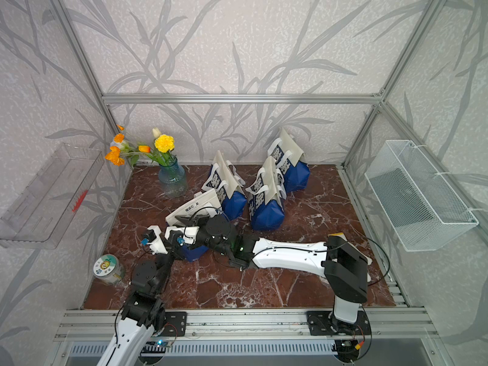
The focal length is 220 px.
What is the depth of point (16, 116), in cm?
60.2
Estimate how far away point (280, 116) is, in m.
1.07
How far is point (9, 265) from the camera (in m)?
0.59
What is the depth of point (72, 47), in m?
0.79
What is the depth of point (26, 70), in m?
0.63
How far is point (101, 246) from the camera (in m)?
0.98
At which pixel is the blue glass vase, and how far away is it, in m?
(172, 181), 1.010 m
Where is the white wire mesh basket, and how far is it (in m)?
(429, 223), 0.616 m
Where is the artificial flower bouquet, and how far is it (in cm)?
(120, 148), 92.9 cm
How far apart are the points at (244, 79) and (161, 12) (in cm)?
36.8
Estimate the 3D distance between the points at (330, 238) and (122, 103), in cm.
97.7
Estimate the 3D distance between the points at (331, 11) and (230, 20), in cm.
33.9
